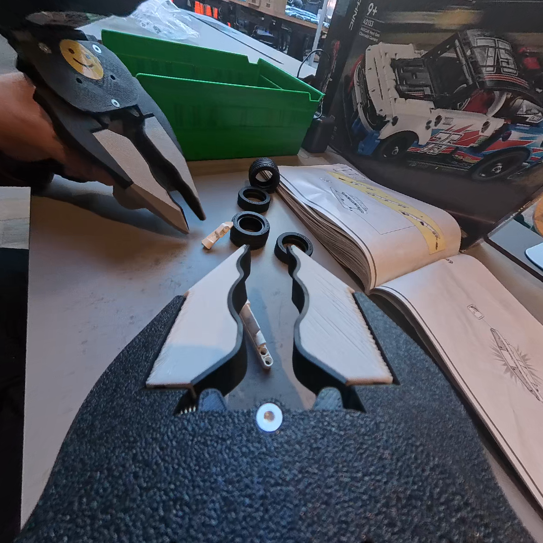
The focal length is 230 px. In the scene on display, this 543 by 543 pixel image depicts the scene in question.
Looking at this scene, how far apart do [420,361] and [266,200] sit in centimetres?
26.6

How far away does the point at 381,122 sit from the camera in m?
0.404

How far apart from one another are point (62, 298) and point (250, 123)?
328mm

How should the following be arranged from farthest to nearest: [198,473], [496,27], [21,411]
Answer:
1. [496,27]
2. [21,411]
3. [198,473]

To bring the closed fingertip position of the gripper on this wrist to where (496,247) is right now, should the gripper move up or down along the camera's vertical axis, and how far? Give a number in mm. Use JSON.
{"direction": "up", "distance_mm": 27}

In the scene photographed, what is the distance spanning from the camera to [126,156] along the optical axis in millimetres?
186

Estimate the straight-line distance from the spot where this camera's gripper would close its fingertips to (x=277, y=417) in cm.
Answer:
11.0

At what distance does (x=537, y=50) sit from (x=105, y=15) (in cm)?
40.8

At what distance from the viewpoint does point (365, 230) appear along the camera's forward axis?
0.257 metres

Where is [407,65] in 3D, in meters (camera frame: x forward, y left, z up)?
(0.349, -0.209, 0.316)

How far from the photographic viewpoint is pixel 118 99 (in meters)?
0.185

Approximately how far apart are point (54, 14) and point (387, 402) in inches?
10.35

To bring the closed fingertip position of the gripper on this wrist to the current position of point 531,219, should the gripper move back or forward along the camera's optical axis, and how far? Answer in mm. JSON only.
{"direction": "forward", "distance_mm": 331}

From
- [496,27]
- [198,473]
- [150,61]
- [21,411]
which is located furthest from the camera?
[150,61]

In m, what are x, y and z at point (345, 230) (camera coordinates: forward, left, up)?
(0.254, -0.082, 0.045)

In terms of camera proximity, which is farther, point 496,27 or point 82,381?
point 496,27

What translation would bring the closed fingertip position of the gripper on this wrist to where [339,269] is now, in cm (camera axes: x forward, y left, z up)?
(11.3, -7.9, -1.2)

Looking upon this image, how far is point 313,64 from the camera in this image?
2.548m

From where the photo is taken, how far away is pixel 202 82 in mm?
274

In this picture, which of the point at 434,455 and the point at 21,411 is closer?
the point at 434,455

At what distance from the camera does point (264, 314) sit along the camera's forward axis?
207 millimetres

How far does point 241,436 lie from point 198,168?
363 mm

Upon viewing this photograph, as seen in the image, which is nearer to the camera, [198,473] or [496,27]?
[198,473]

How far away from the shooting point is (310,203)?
0.299 m

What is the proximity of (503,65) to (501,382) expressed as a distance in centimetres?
35.2

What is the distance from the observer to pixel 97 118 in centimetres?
17.6

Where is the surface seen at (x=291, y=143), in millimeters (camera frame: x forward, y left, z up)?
(419, -37, 235)
